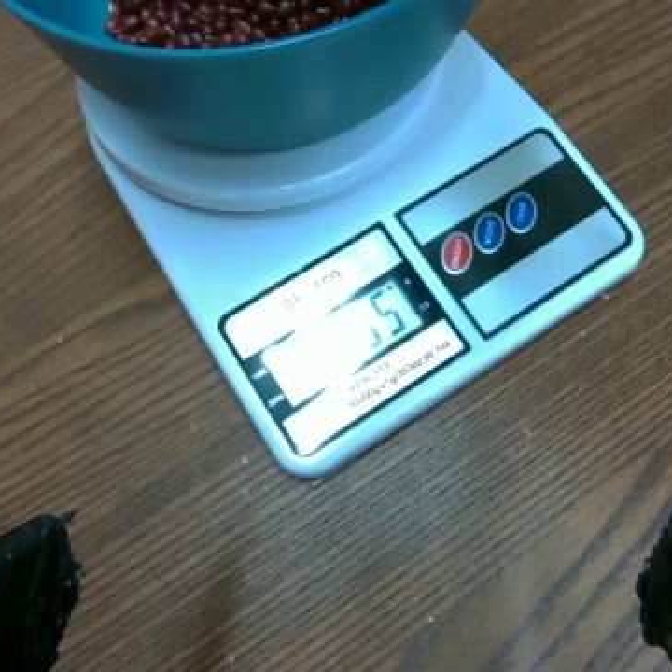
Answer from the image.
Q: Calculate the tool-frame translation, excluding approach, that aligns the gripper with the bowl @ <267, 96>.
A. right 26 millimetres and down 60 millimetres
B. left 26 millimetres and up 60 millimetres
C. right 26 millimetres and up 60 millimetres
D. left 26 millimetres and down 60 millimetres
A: B
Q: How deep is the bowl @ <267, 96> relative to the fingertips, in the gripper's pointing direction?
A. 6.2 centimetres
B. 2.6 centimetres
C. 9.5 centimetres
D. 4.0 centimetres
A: C
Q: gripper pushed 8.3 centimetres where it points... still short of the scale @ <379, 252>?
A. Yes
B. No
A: A
